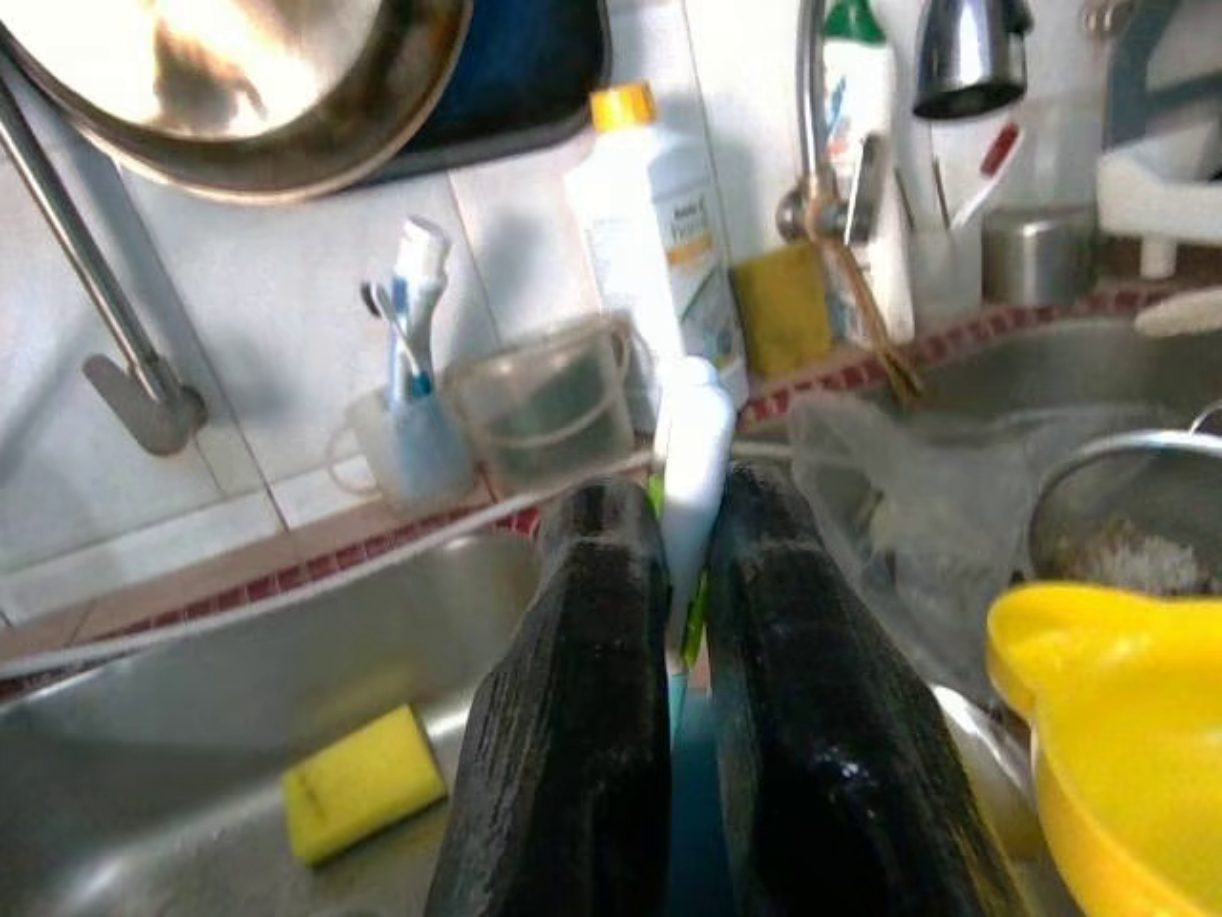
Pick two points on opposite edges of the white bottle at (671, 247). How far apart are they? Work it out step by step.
True size ≈ 8.7 cm
Edges: (592, 270), (718, 234)
Size in pixels = √((718 - 592)² + (270 - 234)²) = 131 px
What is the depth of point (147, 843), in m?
0.49
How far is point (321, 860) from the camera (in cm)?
47.2
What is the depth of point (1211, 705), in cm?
20.5
